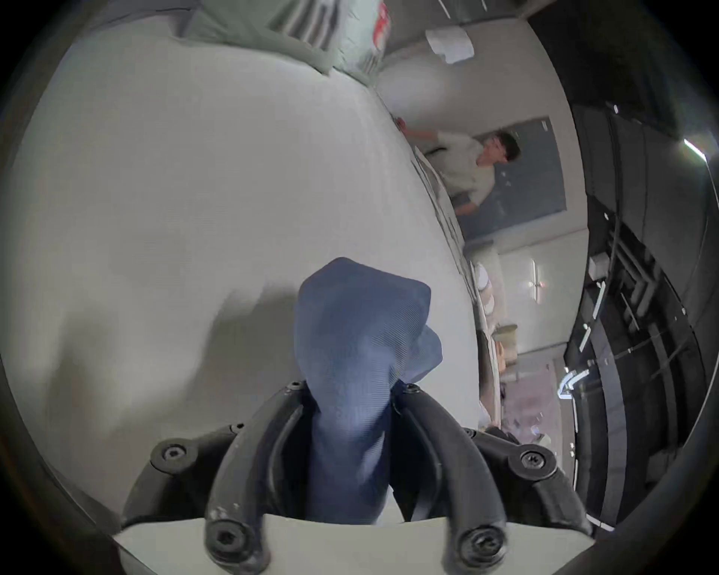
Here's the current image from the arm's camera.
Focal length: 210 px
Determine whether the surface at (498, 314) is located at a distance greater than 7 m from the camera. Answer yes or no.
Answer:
no
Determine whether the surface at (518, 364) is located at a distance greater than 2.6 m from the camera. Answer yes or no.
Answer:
yes
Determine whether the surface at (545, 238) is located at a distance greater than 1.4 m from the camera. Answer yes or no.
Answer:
yes
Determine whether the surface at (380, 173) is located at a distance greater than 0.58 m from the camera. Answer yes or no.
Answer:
no
